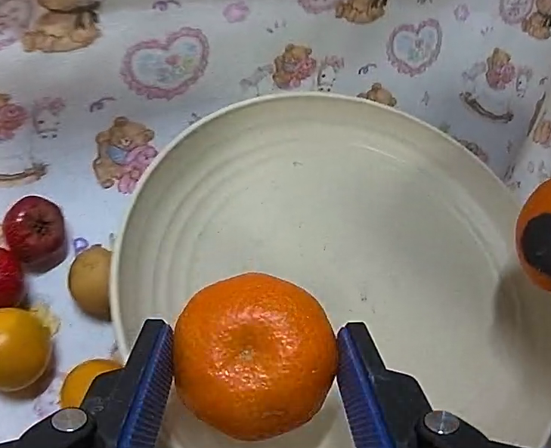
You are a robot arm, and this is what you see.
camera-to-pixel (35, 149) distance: 17.1 cm.
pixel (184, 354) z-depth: 11.1 cm.
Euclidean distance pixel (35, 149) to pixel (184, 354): 11.6 cm.
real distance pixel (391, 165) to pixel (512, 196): 6.6 cm.
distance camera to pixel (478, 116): 25.4 cm.
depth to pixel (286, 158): 21.4 cm.
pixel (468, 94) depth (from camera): 24.7 cm.
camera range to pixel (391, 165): 22.9 cm.
